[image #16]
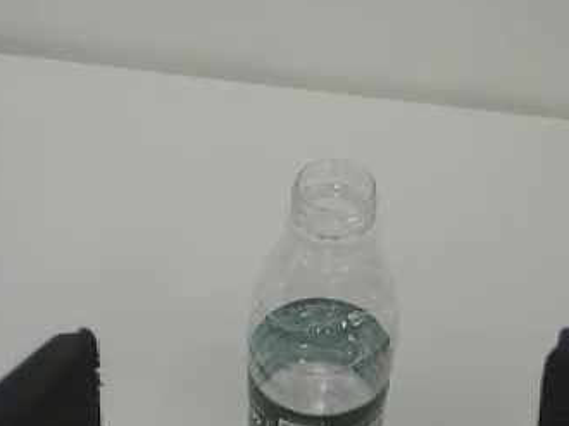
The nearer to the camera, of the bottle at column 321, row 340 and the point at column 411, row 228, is the bottle at column 321, row 340.
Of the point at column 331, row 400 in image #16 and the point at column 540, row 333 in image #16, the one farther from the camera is the point at column 540, row 333 in image #16.
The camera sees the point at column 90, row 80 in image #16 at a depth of 0.63 meters.
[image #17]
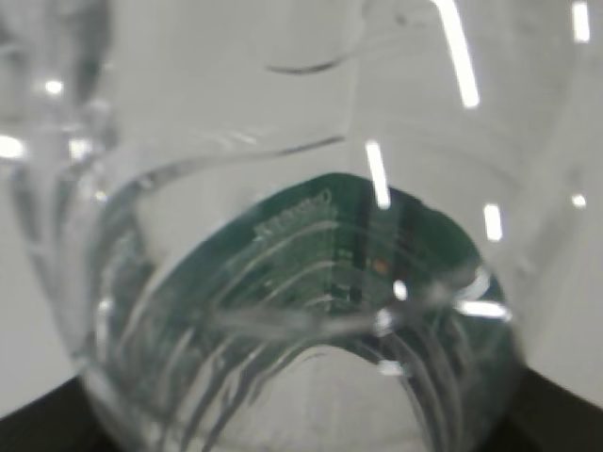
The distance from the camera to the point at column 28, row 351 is 0.35 meters.
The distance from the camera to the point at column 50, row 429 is 0.06 meters.
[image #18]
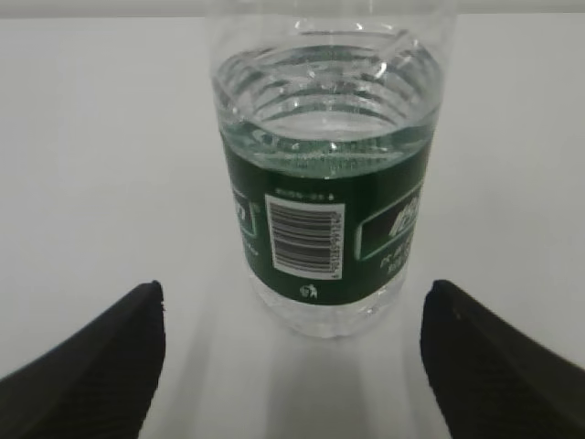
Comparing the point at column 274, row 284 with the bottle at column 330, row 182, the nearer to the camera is the bottle at column 330, row 182.
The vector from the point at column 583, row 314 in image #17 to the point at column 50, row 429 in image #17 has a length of 0.31 meters.
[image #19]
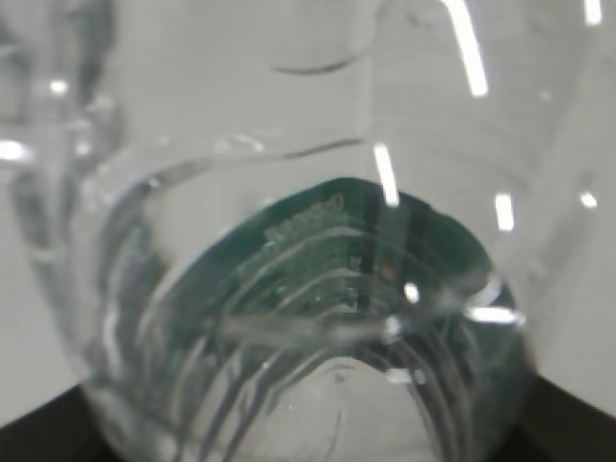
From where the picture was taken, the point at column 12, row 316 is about 0.31 meters away.
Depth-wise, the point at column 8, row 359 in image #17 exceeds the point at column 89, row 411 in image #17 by 0.28 meters.
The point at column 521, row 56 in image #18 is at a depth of 0.31 meters.
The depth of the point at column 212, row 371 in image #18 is 0.15 meters.
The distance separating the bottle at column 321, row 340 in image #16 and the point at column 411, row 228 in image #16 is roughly 0.22 meters.
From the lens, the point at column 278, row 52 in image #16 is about 0.64 meters away.
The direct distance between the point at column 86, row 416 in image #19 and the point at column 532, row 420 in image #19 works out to 0.06 meters.
